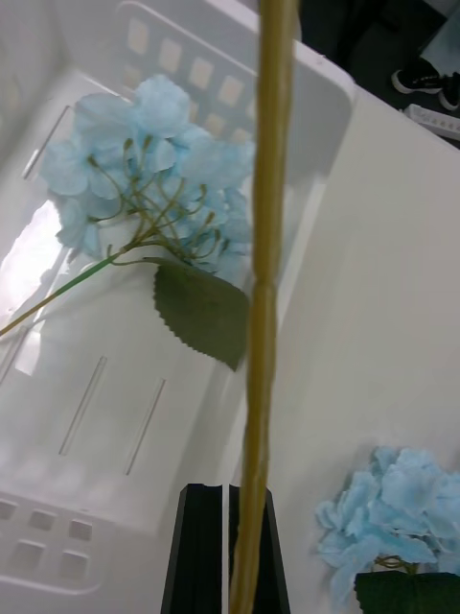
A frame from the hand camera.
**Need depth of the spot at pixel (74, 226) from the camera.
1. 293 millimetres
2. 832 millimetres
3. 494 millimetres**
1.

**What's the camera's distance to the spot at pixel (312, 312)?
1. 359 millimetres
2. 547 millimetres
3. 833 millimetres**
1.

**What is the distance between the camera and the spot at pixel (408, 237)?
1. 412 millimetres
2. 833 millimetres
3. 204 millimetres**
1.

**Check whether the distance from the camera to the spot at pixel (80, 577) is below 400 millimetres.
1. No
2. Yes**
2.

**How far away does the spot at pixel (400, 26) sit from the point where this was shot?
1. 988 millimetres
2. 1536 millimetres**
2.

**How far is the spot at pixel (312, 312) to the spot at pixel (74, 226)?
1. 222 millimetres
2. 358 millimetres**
1.

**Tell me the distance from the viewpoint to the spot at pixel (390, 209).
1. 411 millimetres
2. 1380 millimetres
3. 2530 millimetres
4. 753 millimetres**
1.

